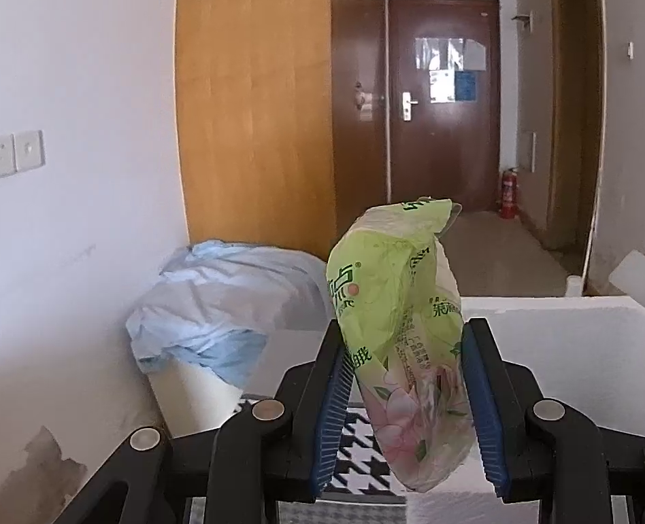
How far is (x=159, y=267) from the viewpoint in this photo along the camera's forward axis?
137.7cm

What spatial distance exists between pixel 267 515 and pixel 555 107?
2.914m

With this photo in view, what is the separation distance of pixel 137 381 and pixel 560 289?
7.083 feet

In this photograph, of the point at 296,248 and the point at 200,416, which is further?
the point at 296,248

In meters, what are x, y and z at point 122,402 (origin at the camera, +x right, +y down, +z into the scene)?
(-0.628, 0.431, 1.133)

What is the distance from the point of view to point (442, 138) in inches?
140.11

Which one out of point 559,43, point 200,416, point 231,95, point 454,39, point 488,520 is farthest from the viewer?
point 454,39

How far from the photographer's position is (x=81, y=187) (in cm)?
98.0

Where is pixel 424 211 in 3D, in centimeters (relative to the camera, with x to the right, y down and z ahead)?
(3.1, -1.6, 12.6)

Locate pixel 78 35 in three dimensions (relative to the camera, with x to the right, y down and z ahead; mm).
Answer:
(-685, -558, 855)

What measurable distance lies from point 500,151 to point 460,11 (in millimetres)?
1373

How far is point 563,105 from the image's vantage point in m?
2.249

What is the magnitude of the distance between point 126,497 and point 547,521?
0.241ft

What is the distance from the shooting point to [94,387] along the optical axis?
40.19 inches

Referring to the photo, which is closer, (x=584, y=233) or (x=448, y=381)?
(x=448, y=381)

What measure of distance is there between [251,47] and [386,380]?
1.406 metres

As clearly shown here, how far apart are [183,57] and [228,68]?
19.7 cm

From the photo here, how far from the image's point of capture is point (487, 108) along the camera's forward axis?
337.0 centimetres

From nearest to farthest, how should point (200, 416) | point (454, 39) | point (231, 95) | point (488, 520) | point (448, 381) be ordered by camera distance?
1. point (448, 381)
2. point (488, 520)
3. point (200, 416)
4. point (231, 95)
5. point (454, 39)

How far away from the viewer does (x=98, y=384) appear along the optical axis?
1.041 metres

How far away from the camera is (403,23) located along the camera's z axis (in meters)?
3.253

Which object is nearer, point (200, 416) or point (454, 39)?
point (200, 416)

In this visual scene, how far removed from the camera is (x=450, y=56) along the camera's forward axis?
327.3 cm
